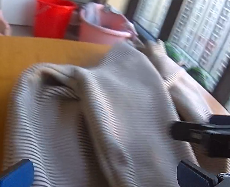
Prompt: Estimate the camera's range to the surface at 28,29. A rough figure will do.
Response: Roughly 6 feet

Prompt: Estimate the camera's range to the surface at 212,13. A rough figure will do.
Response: Roughly 4 feet

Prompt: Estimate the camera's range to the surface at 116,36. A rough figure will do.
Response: Roughly 5 feet

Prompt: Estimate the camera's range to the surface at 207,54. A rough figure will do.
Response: Roughly 4 feet

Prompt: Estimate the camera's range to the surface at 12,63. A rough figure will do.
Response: Roughly 1 foot

